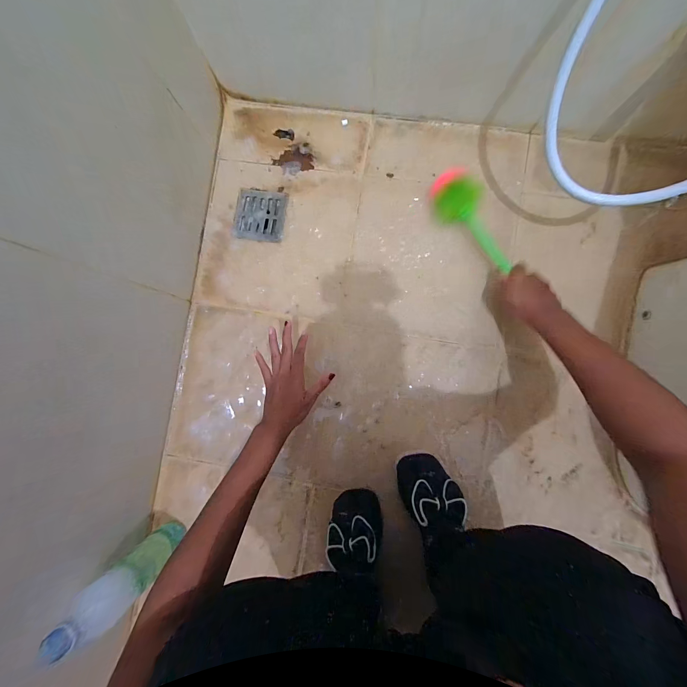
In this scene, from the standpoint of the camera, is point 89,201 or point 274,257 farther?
point 274,257

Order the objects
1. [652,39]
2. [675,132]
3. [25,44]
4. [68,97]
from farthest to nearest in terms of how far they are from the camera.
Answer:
1. [675,132]
2. [652,39]
3. [68,97]
4. [25,44]

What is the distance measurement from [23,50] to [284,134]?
38.5 cm

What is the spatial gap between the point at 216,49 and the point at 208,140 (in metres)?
0.14

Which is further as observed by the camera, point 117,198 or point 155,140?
point 155,140

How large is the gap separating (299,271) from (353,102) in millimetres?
338

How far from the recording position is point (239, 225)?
597mm

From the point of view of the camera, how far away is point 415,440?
544mm

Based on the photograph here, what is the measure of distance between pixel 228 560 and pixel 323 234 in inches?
20.75

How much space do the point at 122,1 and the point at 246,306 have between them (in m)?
0.42

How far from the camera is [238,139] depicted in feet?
1.98

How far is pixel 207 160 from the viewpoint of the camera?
1.868ft

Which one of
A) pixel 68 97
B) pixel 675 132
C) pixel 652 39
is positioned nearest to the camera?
pixel 68 97

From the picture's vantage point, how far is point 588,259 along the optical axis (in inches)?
21.50

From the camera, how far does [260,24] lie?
49.3 centimetres

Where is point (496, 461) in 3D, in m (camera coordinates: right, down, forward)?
(0.274, 0.211, 0.537)

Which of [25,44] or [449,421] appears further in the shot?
[449,421]

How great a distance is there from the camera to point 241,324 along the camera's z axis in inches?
22.83

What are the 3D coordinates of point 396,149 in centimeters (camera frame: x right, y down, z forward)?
(10.2, -37.2, 57.7)

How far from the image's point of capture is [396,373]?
21.98 inches

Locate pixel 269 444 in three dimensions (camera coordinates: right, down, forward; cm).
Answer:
(-9.9, 13.5, 40.0)

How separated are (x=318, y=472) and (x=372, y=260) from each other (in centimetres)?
41.1

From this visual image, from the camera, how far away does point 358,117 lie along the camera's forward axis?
584mm
